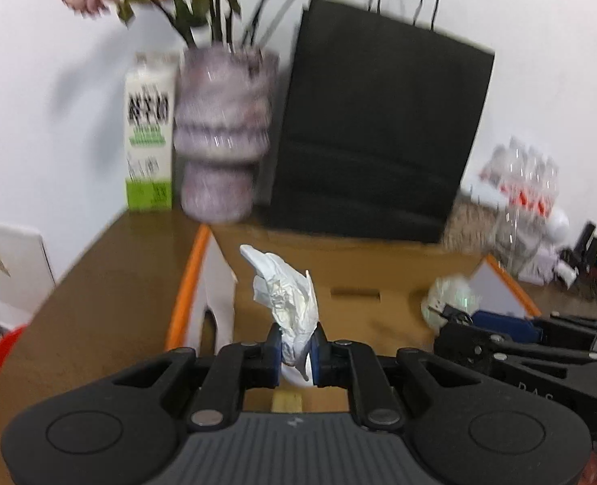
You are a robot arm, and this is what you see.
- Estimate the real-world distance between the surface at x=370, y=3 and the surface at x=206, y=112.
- 304 millimetres
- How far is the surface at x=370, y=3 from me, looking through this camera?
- 345 millimetres
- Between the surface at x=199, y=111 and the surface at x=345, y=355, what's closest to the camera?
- The surface at x=345, y=355
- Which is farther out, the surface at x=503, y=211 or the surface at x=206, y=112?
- The surface at x=503, y=211
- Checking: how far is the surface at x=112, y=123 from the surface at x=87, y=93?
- 88 millimetres
